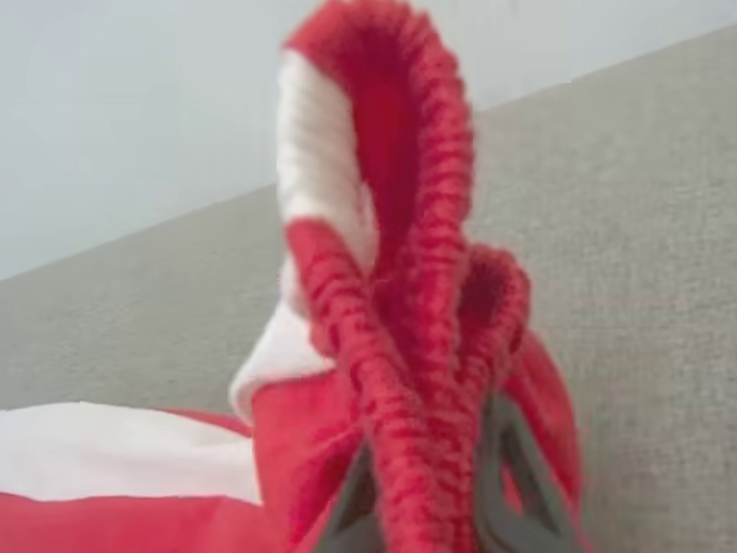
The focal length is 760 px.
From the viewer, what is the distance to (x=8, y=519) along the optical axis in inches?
9.41

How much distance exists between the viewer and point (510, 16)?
1.732ft

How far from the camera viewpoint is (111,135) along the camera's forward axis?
0.68 m

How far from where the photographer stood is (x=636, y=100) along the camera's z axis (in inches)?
11.92

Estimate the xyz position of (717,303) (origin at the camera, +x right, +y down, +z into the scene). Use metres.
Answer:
(0.090, 0.006, 0.187)

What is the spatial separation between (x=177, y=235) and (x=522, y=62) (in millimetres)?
268

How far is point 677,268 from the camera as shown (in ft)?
0.67

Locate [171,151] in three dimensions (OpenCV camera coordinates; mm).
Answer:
(-158, -99, 671)

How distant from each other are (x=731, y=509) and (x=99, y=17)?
0.60 m

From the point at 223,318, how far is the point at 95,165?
43.3cm

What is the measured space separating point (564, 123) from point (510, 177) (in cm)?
4.1

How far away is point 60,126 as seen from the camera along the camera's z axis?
688 mm

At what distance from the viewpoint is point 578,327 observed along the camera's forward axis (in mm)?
205

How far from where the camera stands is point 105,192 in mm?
715

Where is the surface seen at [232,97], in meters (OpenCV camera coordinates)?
(-0.100, -0.134, 0.629)

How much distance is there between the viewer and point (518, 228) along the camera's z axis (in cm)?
26.1

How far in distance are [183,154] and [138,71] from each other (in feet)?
0.23
